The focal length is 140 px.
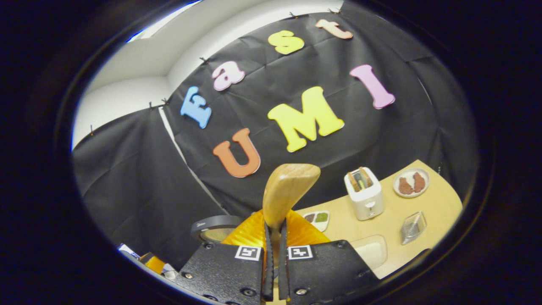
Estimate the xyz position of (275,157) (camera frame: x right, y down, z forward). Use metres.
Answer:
(0.019, 0.017, 0.826)

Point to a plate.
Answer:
(410,182)

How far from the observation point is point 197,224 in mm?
311

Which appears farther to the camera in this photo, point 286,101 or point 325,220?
point 286,101

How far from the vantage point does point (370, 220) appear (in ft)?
1.309

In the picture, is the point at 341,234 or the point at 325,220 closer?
the point at 341,234

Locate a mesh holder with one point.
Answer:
(413, 226)

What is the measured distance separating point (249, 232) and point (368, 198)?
466 mm

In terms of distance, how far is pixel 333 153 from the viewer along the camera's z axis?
2.334 feet

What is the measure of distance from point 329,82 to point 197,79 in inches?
36.91

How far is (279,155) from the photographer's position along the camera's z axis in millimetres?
817

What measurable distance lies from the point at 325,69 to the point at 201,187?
1223 mm

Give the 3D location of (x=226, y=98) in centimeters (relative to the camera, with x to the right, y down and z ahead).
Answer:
(-30.7, -42.6, 79.9)

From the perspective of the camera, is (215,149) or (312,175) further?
(215,149)

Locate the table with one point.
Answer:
(436, 212)

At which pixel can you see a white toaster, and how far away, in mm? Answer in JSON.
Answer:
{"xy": [365, 196], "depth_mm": 384}

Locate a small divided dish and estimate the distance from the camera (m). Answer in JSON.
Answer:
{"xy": [317, 218], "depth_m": 0.605}

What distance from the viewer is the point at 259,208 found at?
908 mm

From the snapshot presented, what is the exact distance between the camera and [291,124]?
755 millimetres

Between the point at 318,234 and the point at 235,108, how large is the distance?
0.873 metres

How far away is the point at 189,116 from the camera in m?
0.854

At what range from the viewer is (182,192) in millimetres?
881
